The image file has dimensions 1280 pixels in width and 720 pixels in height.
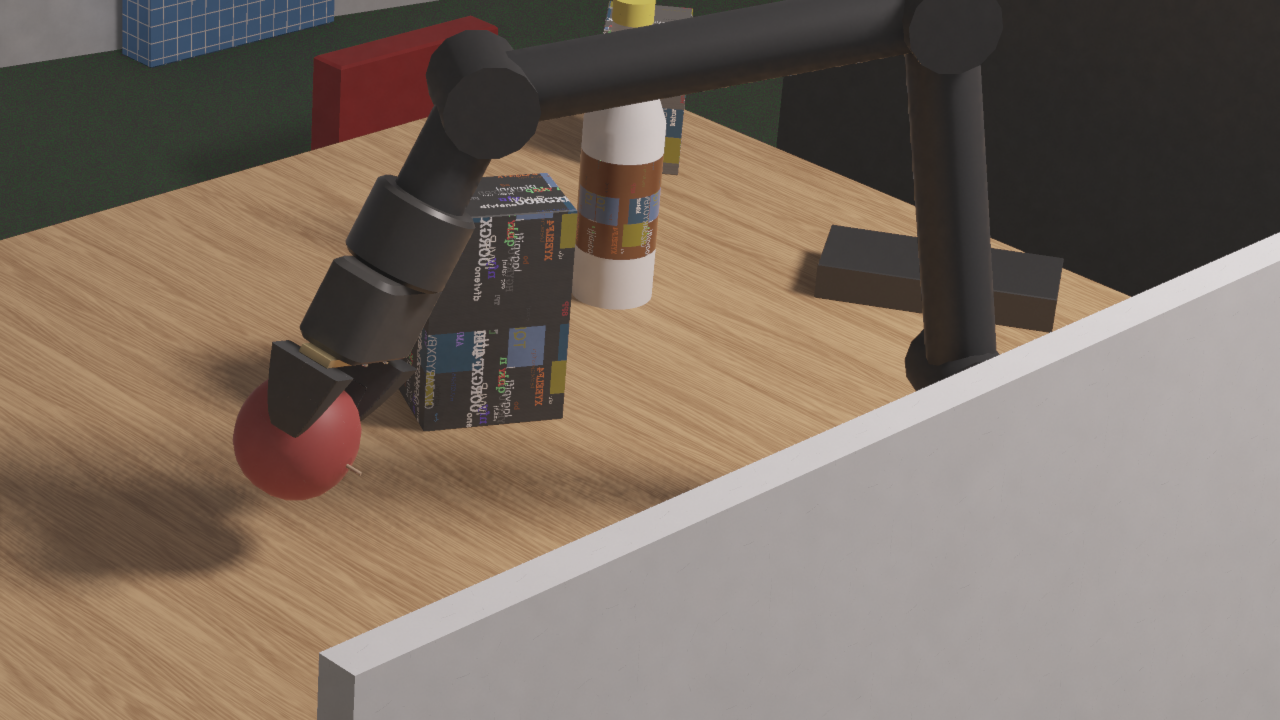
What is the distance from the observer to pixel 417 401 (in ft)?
6.48

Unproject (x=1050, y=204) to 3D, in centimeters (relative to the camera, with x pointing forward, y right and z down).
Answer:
(264.6, 36.9, -14.0)

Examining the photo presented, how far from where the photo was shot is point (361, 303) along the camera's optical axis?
1.71 meters

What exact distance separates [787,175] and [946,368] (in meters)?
0.61

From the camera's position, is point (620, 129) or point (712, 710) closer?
point (712, 710)

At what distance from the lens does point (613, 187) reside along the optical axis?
2120 millimetres

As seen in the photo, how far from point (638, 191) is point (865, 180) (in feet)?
2.31

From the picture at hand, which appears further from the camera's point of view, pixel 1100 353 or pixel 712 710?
pixel 1100 353

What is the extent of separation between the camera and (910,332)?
2166mm

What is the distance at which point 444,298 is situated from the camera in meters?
1.93

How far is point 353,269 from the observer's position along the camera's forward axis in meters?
1.71

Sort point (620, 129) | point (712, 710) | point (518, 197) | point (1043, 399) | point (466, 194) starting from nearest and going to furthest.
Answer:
point (712, 710), point (1043, 399), point (466, 194), point (518, 197), point (620, 129)

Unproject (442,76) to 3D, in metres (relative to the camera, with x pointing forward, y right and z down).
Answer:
(1.716, -0.115, -0.165)

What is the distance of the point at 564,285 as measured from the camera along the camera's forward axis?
195.3 cm

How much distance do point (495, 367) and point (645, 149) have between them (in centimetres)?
23.7

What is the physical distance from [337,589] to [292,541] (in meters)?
0.06

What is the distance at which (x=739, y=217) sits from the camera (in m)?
2.33
